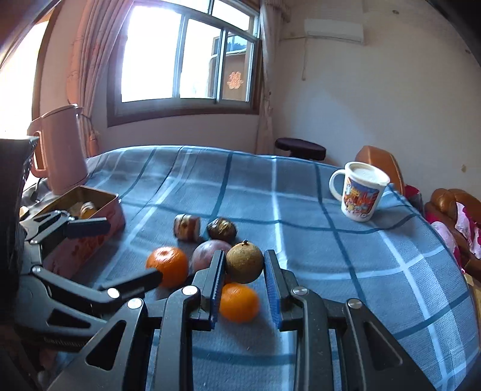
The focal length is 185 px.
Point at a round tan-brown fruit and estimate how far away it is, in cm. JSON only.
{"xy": [244, 265], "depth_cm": 10.5}
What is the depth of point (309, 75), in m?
1.84
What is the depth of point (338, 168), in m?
0.41
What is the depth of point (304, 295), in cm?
7.2
